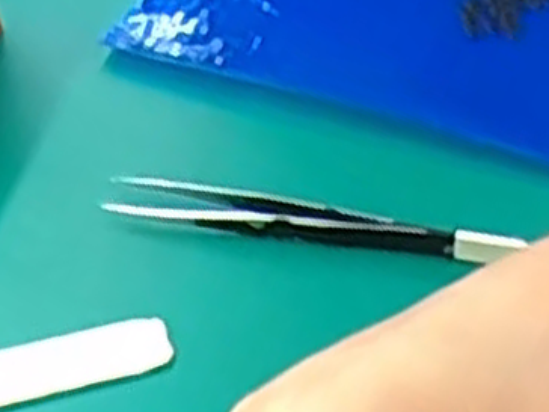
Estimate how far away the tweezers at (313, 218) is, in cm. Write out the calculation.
Opposite edges: (126, 191), (527, 244)
Physical size across the line of sight ~ 12.2 cm
Size in pixels = sqrt((527 - 126)**2 + (244 - 191)**2) = 404 px
Focal length ~ 1140 px
Depth = focal length * physical size / size in pixels = 1140 * 12.2 / 404 = 34.4 cm
